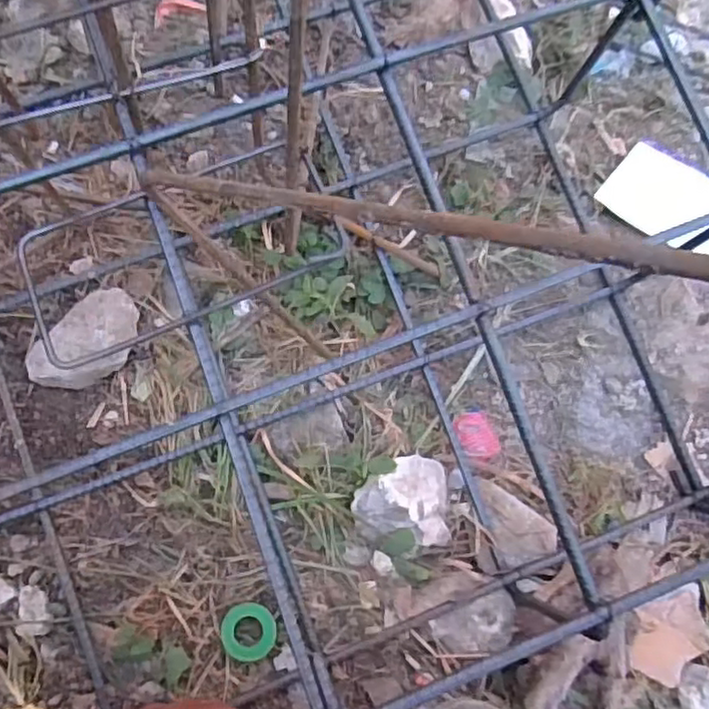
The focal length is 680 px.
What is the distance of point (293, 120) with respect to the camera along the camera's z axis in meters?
0.421

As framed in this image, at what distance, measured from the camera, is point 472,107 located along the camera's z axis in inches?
28.74

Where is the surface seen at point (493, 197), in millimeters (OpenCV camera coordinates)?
(134, -152, 678)

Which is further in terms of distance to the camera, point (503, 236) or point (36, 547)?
point (36, 547)

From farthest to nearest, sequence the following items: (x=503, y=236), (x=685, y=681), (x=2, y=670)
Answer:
(x=685, y=681)
(x=2, y=670)
(x=503, y=236)

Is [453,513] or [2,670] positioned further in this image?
[453,513]

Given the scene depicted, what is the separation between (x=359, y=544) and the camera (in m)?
0.580

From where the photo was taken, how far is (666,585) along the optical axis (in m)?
0.423

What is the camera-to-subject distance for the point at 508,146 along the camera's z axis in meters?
0.721

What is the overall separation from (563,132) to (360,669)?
0.560m

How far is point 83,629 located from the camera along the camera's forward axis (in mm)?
533

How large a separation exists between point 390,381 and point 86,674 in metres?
0.360

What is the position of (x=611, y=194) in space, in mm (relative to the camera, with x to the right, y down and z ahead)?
(256, -159, 707)

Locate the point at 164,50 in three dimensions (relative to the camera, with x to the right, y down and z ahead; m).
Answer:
(-0.203, -0.322, 0.719)

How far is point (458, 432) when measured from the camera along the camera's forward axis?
2.065ft

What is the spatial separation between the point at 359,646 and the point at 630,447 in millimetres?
305

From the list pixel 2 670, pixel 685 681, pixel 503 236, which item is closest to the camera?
pixel 503 236

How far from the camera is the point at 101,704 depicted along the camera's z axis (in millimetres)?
517

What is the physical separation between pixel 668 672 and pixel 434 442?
0.267 metres

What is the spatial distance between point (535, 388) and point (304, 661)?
1.160 feet

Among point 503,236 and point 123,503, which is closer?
point 503,236

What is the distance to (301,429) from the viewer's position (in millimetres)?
590

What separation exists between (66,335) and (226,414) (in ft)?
0.835
